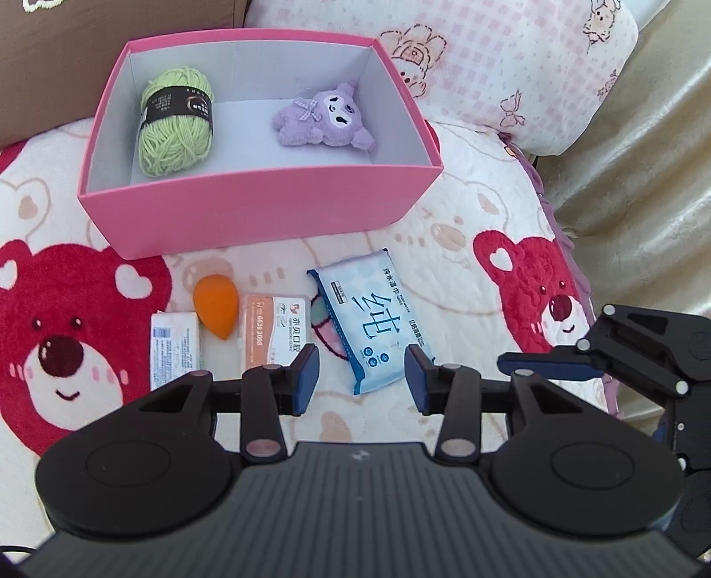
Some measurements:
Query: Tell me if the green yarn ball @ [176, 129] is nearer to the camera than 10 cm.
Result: no
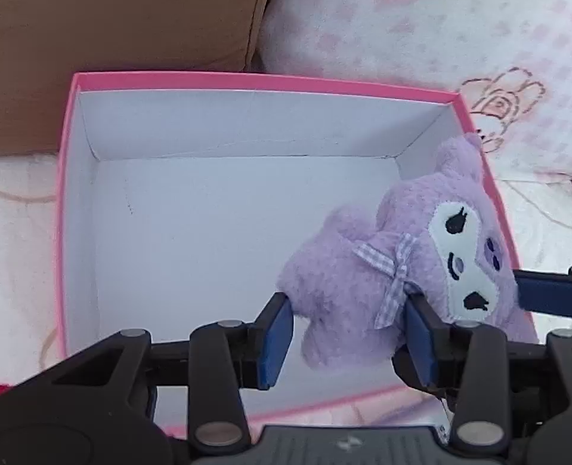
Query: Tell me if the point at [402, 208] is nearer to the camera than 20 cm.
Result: yes
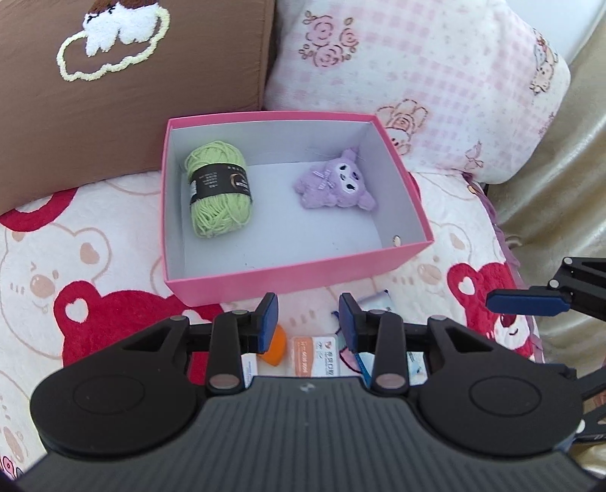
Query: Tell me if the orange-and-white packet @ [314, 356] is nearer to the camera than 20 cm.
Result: no
